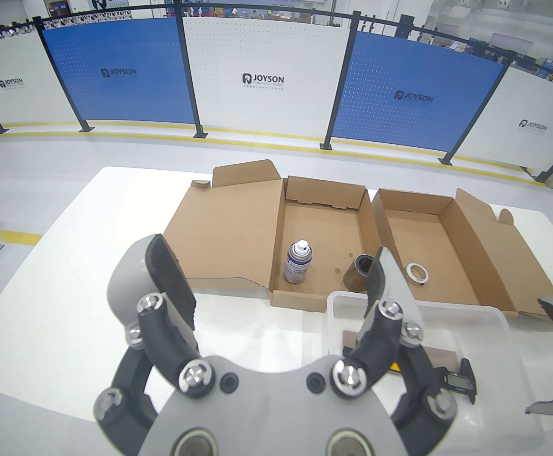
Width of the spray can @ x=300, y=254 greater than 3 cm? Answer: yes
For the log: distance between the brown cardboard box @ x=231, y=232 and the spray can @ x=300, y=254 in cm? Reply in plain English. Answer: The vector from the brown cardboard box @ x=231, y=232 to the spray can @ x=300, y=254 has a length of 17.3 cm.
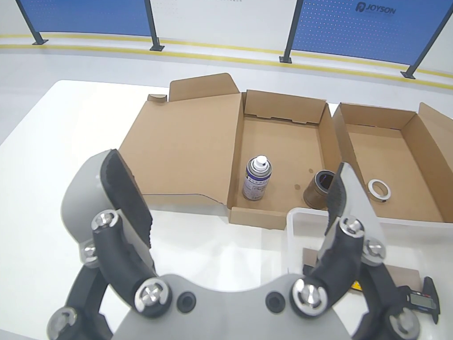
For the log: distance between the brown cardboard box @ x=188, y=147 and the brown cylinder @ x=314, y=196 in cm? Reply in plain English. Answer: The vector from the brown cardboard box @ x=188, y=147 to the brown cylinder @ x=314, y=196 has a length of 26.9 cm.
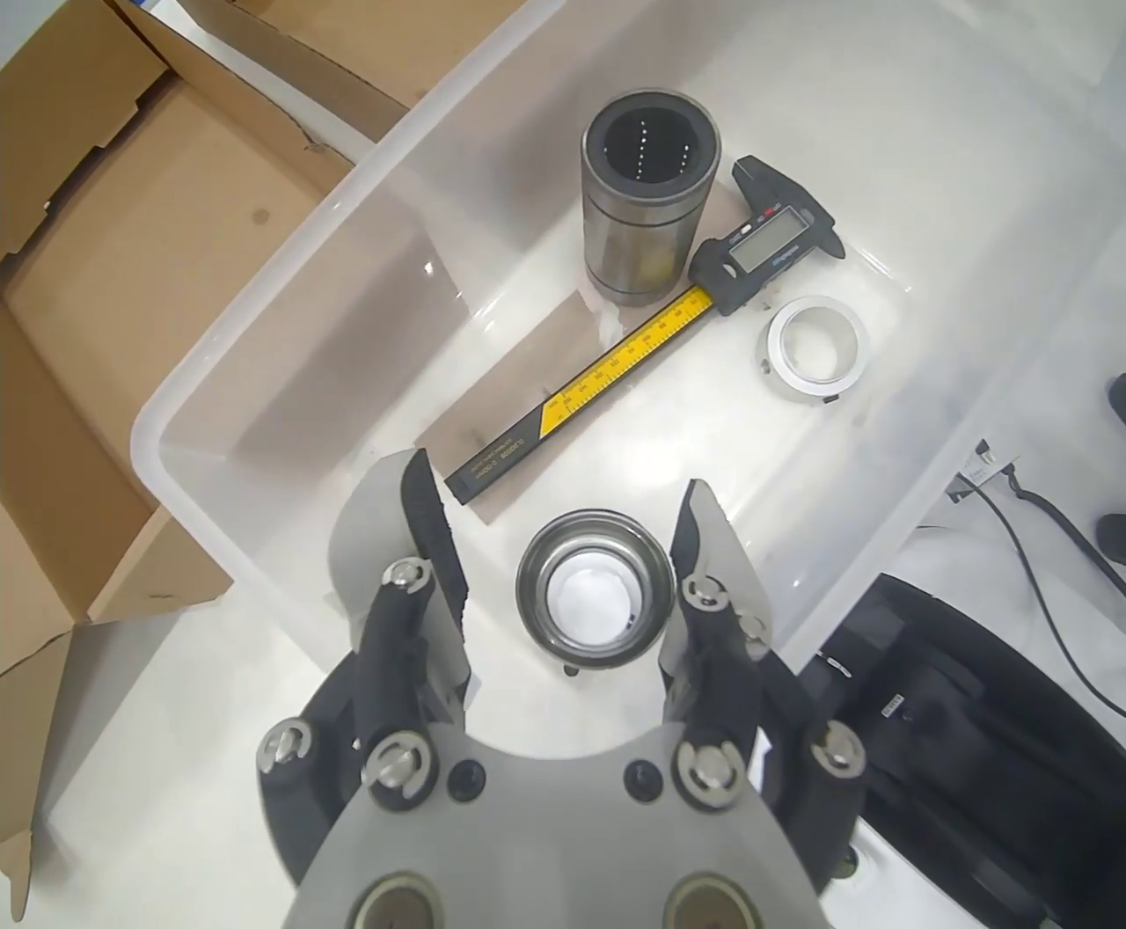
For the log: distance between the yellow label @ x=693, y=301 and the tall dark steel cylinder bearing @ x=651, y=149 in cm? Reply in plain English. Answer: The vector from the yellow label @ x=693, y=301 to the tall dark steel cylinder bearing @ x=651, y=149 has a length of 7.0 cm.
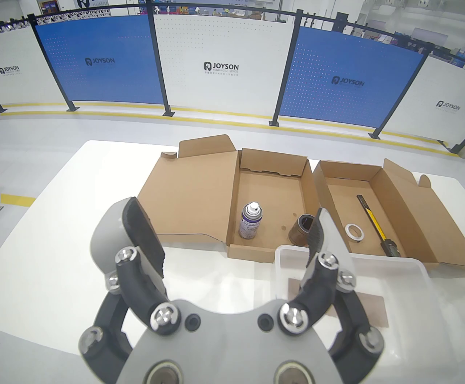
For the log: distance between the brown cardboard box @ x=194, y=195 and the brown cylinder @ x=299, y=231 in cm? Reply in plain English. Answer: The vector from the brown cardboard box @ x=194, y=195 to the brown cylinder @ x=299, y=231 has a length of 26.7 cm.
